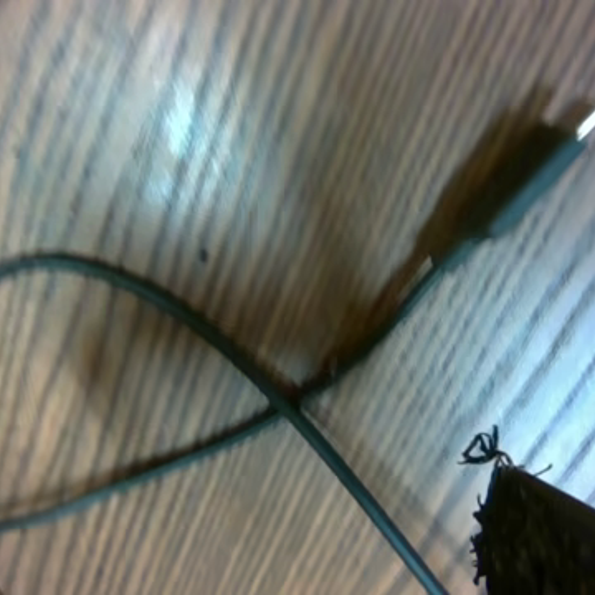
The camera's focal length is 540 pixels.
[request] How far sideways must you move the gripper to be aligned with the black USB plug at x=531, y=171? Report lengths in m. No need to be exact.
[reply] 0.06 m right.
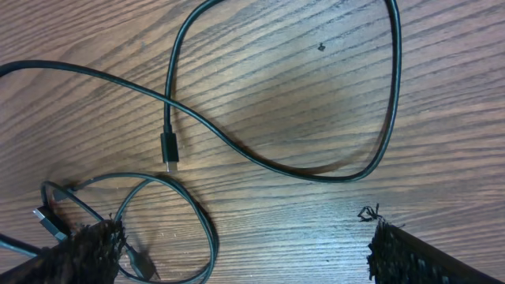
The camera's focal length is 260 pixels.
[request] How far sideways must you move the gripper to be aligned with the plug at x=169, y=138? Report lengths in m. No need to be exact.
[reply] 0.06 m left.
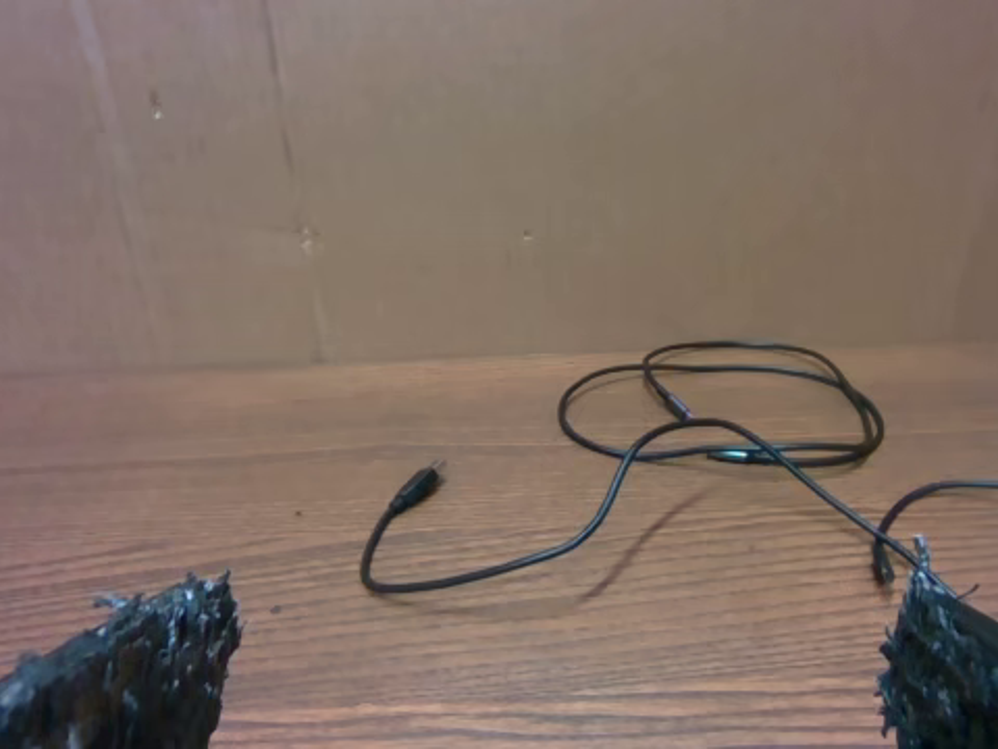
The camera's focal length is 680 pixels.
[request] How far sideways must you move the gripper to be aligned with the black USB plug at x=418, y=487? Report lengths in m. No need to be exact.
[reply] 0.10 m left.
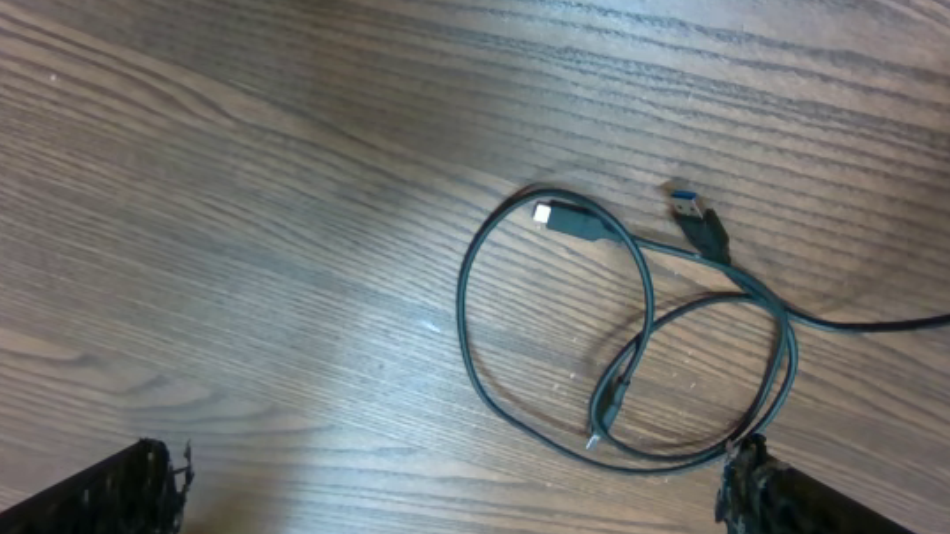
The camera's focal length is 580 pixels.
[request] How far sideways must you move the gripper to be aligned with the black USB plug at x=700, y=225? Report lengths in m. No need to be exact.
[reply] 0.11 m right.
